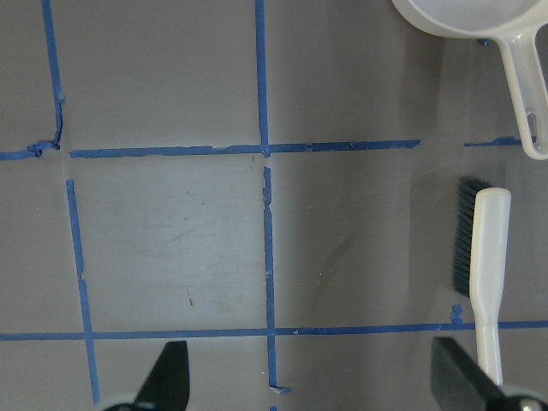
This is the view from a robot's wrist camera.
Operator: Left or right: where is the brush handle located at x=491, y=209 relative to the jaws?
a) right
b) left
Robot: a)
